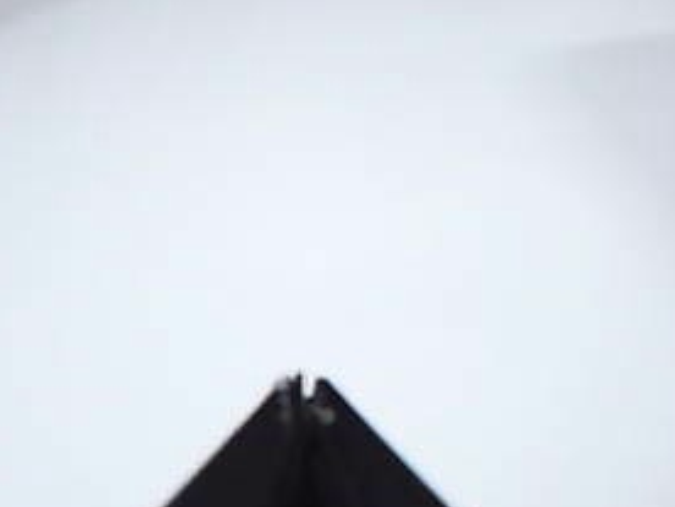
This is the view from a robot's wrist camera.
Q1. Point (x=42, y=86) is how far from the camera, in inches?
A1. Its depth is about 15.4 inches.

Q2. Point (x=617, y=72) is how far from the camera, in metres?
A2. Roughly 0.413 metres from the viewpoint.

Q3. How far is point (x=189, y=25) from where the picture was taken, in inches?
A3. It's about 17.0 inches away.

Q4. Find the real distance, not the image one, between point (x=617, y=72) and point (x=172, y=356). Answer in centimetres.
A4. ~21.4 centimetres

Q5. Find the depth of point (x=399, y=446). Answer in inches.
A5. Roughly 10.5 inches.

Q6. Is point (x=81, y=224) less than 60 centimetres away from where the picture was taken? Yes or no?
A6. yes

